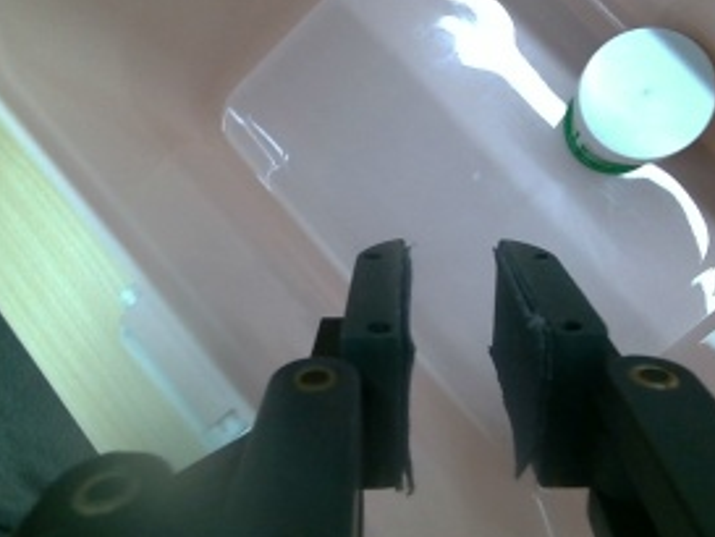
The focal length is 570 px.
Operator: what is distance of the capped bottle seen at (642, 100) to the camera
A rough figure will do.
Robot: ~16 cm
Operator: Compute the norm of the vector from the point at (551, 184) to the capped bottle seen at (642, 100). A rough figure will do.
Robot: ~6 cm
Operator: Is it the case that the point at (446, 333) is closer to the camera than the point at (187, 302)?
Robot: nope
Operator: Work out how far the point at (388, 19) is from the camera's viewpoint. A rough figure will do.
Robot: ~24 cm
